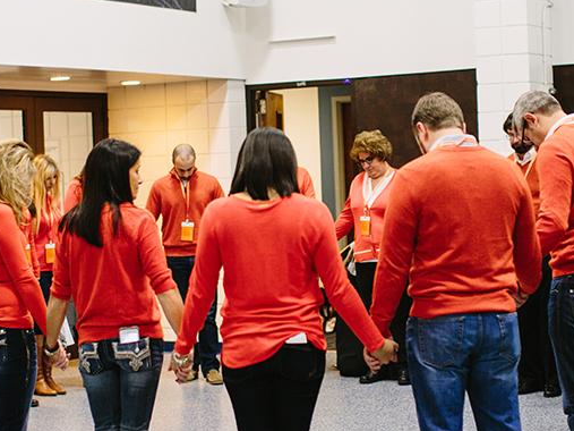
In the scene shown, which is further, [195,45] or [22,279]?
[195,45]

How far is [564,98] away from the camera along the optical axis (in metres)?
8.34

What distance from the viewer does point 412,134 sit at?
28.6ft

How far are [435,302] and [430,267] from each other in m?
0.12

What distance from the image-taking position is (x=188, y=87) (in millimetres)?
9258

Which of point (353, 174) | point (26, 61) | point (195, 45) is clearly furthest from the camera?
point (353, 174)

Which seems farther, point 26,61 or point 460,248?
point 26,61

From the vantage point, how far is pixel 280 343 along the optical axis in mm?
3796

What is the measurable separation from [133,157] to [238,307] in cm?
79

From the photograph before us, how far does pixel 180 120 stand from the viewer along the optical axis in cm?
933

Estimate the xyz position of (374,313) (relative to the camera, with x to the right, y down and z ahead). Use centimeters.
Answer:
(31, 35, 400)

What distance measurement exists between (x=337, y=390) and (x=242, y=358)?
383 cm

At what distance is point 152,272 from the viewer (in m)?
4.19

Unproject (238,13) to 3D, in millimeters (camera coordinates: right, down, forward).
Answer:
(-401, -1663, 9225)

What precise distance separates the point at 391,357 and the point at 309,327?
0.35m

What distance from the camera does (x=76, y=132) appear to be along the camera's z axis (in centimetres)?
934

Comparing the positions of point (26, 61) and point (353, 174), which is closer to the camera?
point (26, 61)

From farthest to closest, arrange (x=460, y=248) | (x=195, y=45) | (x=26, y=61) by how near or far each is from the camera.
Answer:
(x=195, y=45), (x=26, y=61), (x=460, y=248)

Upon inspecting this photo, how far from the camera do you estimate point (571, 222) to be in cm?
428

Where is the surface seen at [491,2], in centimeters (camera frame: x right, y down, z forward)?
(149, -154, 817)

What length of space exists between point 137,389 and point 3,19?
389 cm

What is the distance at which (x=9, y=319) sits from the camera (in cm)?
434

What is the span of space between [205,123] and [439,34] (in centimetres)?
204
